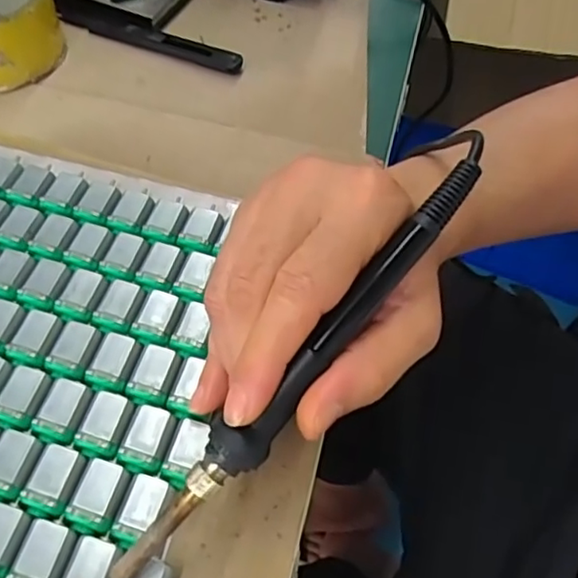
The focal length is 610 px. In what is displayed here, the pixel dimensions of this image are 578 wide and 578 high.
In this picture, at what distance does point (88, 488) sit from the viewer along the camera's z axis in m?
0.241

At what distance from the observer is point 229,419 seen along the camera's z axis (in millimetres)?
213

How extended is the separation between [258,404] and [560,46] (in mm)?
830

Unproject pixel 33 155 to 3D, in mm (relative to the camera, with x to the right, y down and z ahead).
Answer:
(-148, -77, 342)

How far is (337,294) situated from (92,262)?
0.451ft

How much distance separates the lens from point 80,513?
235 mm

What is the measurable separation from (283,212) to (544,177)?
0.541 ft

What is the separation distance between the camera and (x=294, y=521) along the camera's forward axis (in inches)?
10.06

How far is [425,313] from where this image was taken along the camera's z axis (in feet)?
0.795

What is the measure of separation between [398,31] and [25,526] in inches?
15.71

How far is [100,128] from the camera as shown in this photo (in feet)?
1.185

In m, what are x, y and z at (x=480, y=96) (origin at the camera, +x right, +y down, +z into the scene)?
(0.210, -0.212, 0.678)

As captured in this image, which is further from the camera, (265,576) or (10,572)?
(265,576)

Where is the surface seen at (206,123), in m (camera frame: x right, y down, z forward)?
(-0.050, -0.101, 0.367)

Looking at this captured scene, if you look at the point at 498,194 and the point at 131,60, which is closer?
the point at 498,194

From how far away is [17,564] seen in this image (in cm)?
22.4

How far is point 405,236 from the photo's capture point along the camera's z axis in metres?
0.227

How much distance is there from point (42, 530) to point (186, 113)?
0.246 m

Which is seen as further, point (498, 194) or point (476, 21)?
point (476, 21)

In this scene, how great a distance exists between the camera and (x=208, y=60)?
1.286ft

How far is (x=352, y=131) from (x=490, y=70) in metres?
0.366

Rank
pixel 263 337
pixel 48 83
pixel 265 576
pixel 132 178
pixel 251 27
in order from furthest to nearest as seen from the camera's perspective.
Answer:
pixel 251 27 > pixel 48 83 > pixel 132 178 > pixel 265 576 > pixel 263 337

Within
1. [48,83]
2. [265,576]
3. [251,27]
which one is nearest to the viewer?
[265,576]
